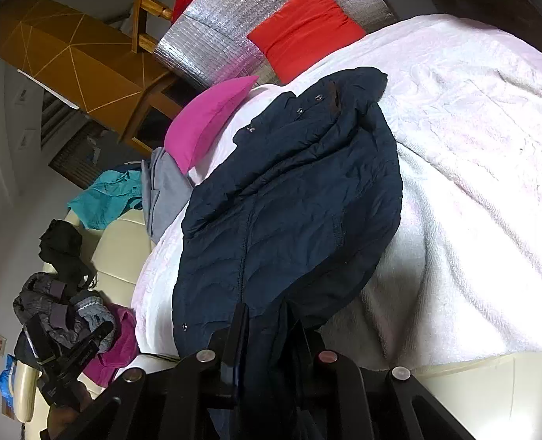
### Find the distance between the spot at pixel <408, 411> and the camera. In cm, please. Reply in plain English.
The z-distance from the camera to the spot at pixel <408, 411> is 4.4 centimetres.

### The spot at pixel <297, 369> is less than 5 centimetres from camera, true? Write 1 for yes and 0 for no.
0

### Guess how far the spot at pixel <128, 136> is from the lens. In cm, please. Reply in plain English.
The spot at pixel <128, 136> is at a depth of 113.1 centimetres.

